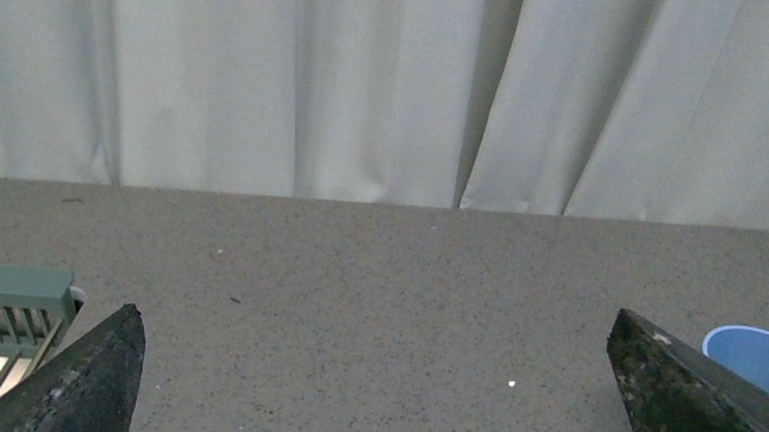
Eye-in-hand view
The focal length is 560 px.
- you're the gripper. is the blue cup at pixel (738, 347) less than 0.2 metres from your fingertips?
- no
